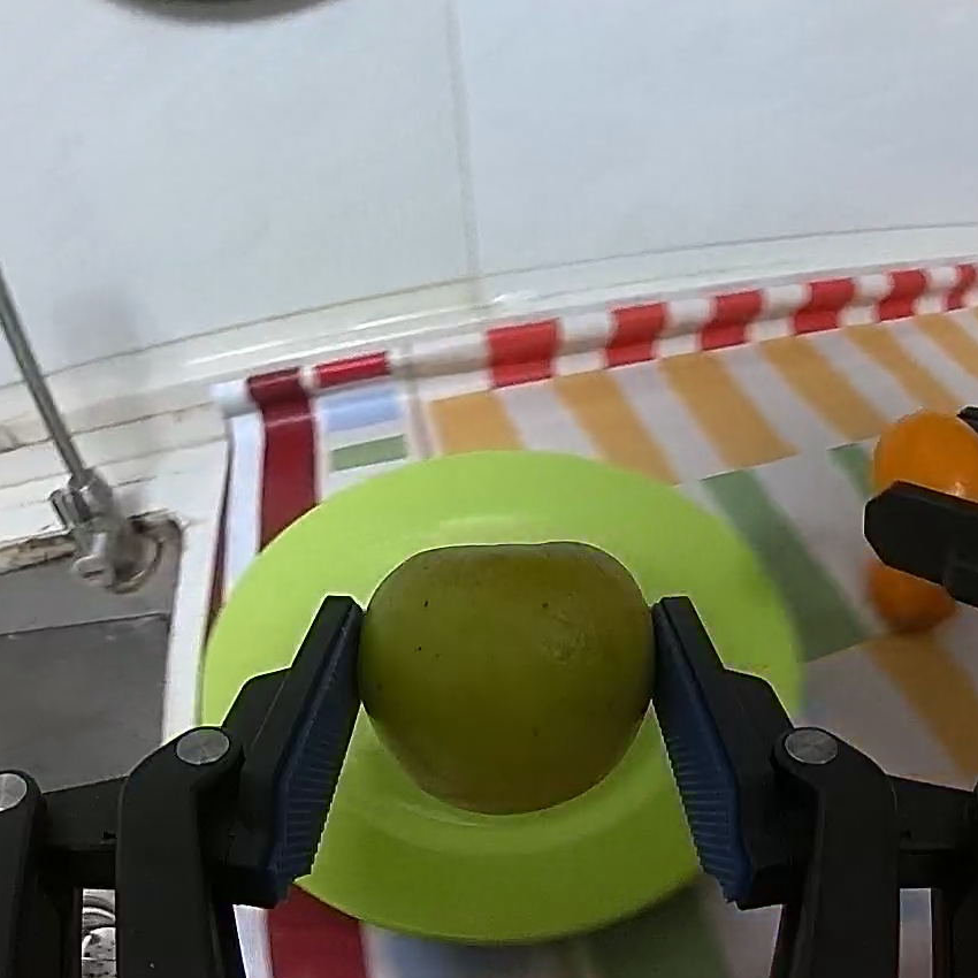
need width of the pear at (509, 674)
Measure in m. No need to be exact. Number only. 0.05
Estimate the real-world distance between the pear at (509, 674) and the plate at (698, 536). Measure in m. No need to be exact. Number only. 0.21
